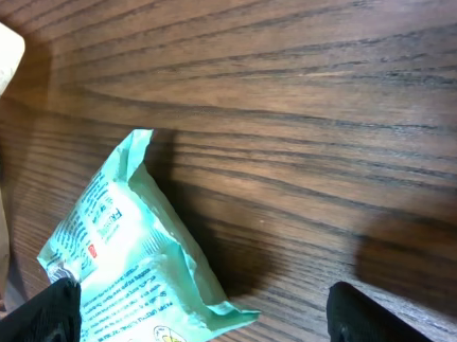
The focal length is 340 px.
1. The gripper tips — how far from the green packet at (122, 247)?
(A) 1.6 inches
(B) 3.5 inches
A
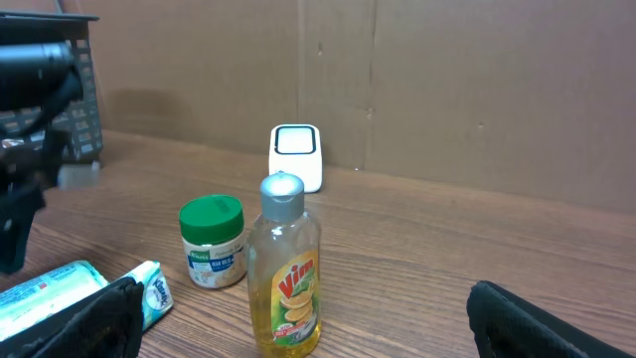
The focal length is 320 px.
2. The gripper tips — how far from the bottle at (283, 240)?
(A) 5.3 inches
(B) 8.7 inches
A
